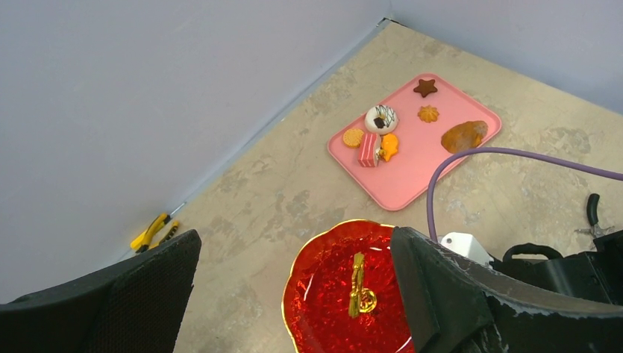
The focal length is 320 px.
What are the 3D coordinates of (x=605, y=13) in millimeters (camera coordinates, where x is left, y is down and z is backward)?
(-508, -281, -543)

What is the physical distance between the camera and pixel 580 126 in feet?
1.97

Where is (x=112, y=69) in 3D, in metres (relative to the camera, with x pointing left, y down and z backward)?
(0.309, -0.166, -0.499)

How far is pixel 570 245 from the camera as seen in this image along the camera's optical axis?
0.51 metres

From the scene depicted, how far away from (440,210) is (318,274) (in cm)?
33.9

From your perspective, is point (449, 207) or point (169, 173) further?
point (169, 173)

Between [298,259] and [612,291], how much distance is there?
0.900ft

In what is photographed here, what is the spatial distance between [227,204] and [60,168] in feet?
0.95

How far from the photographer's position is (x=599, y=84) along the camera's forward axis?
2.027 ft

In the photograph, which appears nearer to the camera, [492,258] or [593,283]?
[593,283]

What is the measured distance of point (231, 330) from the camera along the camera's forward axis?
555mm

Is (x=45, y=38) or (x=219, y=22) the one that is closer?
(x=45, y=38)

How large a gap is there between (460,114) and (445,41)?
0.859ft

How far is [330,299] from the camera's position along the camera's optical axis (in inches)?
12.92

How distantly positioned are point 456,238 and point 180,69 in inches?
20.52

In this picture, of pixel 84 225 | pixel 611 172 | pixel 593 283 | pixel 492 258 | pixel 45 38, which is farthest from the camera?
pixel 84 225

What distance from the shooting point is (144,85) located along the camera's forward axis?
0.54 m

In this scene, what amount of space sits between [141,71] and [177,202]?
11.56 inches

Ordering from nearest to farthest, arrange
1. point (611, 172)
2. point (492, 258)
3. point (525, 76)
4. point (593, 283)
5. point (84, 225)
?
point (593, 283), point (492, 258), point (611, 172), point (84, 225), point (525, 76)

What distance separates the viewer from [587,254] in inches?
10.72

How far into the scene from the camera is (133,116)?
55.8cm

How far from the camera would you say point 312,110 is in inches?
29.83

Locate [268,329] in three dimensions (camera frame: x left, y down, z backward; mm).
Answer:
(74, 261, -543)
